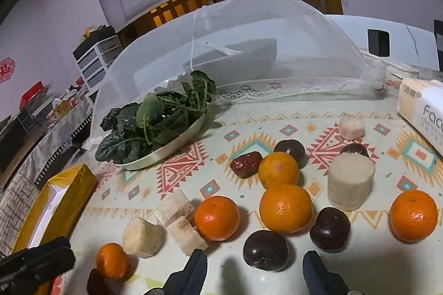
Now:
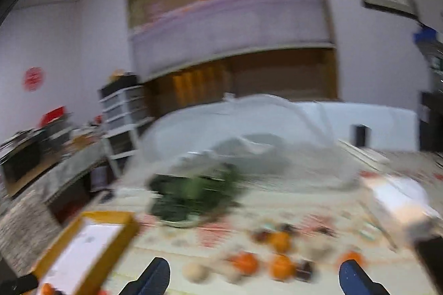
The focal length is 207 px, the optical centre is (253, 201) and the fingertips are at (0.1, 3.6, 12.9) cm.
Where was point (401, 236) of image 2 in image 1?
out of view
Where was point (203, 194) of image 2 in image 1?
[158, 116]
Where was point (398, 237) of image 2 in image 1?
out of view
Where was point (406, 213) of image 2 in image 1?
out of view
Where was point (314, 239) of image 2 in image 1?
[337, 166]
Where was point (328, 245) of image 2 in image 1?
[362, 177]
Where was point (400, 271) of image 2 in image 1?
out of view
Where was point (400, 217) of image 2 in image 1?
out of view
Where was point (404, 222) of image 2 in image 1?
out of view
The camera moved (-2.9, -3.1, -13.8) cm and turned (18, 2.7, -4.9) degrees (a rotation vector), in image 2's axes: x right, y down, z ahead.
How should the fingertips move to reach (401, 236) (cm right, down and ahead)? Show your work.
In image 1: out of view, so can't triangulate
Depth by eye ≈ 25.0 cm
Right of the camera ≈ 22.3 cm
Down from the camera ≈ 5.4 cm
Offset = (right, down, depth) − fingertips = (22.3, 5.4, 25.0) − (0.1, 3.6, 12.9) = (22.2, 1.8, 12.1) cm
Between the fingers? no
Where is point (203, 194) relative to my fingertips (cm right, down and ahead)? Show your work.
In image 1: (158, 116)
Lens distortion: too large to triangulate
Depth by eye ≈ 37.6 cm
Right of the camera ≈ -9.4 cm
Down from the camera ≈ -1.1 cm
Offset = (right, down, depth) − fingertips = (-9.4, -1.1, 37.6) − (0.1, 3.6, 12.9) = (-9.5, -4.7, 24.7) cm
Between the fingers? no
